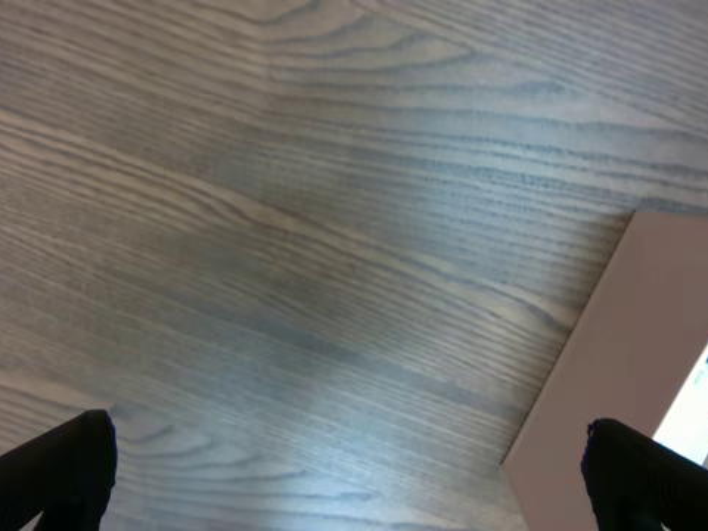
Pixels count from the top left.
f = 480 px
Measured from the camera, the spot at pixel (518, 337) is 29.8 cm away.
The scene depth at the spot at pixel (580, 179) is 28.0 cm.
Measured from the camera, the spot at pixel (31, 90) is 28.6 cm away.
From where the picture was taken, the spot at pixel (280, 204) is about 29.1 cm away.
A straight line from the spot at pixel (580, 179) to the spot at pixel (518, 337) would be 10.2 cm long.
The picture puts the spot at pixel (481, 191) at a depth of 28.4 cm.
